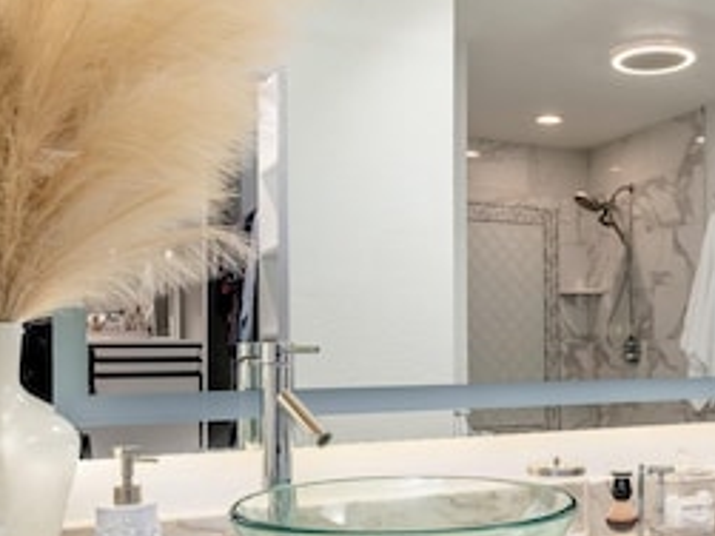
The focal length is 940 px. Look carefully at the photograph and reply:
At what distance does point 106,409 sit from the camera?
132cm

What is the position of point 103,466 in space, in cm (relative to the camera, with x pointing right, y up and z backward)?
(-33, -27, -133)

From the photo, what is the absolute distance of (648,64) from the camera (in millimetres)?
1611

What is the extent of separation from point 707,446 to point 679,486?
21cm

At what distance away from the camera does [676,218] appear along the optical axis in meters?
1.59

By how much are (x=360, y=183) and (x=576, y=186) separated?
0.37m

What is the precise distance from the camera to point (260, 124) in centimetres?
141

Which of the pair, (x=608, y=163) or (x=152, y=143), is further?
(x=608, y=163)

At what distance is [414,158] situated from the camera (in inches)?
58.0

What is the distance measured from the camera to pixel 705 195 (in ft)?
5.28

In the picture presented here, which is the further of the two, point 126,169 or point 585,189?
point 585,189

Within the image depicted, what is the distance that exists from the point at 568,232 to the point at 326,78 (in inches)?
17.7

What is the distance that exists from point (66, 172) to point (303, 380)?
1.58 ft

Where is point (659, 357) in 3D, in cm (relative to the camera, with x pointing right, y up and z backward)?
(54, -16, -160)

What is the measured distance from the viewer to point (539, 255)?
1.53 meters

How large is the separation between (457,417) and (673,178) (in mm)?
578

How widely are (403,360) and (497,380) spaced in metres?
0.16

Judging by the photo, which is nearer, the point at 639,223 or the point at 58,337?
the point at 58,337

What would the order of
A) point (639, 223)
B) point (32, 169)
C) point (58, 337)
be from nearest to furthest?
point (32, 169), point (58, 337), point (639, 223)

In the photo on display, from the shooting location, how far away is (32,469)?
1049mm

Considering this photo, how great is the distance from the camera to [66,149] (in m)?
1.04

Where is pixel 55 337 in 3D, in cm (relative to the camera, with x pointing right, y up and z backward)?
(-38, -10, -132)

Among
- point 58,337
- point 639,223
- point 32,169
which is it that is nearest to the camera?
point 32,169
